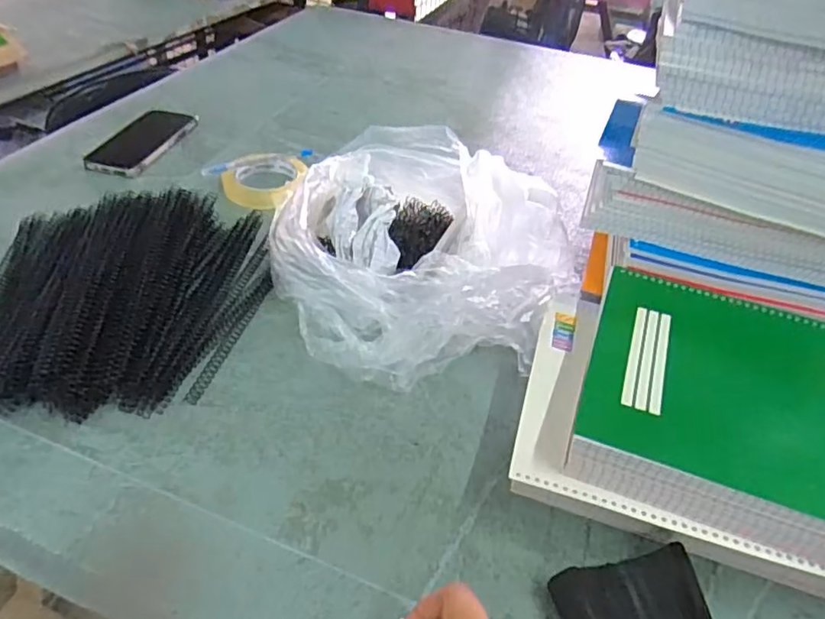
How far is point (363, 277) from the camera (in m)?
0.56
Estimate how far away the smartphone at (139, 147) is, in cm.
82.3
